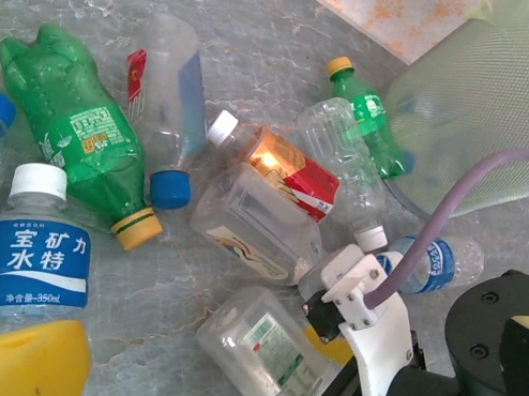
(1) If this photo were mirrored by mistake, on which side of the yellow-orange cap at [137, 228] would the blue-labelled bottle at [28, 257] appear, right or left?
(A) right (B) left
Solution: (A)
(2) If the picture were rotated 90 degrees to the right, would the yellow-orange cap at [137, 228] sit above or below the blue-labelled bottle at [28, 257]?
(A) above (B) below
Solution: (B)
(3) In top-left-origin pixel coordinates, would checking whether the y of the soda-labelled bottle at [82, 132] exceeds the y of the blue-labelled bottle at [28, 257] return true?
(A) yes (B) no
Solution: (B)
